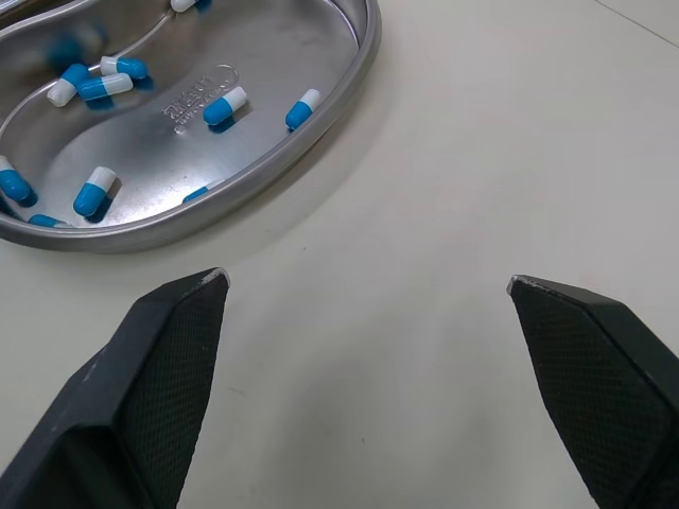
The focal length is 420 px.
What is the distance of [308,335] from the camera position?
131 millimetres

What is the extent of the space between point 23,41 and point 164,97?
5.4cm

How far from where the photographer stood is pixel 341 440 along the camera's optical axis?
11.4 centimetres

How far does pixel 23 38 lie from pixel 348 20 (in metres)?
0.13

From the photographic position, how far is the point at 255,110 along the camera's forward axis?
17.1 cm

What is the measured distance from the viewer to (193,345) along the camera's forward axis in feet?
0.25

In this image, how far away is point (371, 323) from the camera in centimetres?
13.4

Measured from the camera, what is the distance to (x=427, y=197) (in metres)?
0.16

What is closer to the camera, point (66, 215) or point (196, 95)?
point (66, 215)

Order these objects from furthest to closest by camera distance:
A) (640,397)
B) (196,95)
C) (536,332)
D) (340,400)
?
(196,95) → (340,400) → (536,332) → (640,397)

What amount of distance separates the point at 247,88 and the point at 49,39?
0.08m

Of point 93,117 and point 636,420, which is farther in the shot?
point 93,117

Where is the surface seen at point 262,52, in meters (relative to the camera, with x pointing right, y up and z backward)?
(-0.034, 0.091, -0.183)

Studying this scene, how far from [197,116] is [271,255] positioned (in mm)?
70

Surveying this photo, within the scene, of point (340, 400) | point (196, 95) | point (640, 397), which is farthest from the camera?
point (196, 95)

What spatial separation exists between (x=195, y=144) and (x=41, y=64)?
7.2 centimetres

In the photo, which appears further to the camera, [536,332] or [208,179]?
[208,179]

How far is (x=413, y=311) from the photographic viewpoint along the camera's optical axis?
135 mm

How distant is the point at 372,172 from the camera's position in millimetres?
161

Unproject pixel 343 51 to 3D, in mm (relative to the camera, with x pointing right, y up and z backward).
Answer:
(2, 90, -180)

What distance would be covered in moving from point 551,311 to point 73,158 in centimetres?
17.1

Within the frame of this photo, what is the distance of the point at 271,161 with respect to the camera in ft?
0.46

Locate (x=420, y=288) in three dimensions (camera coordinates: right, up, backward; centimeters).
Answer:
(2.8, -1.1, -14.0)
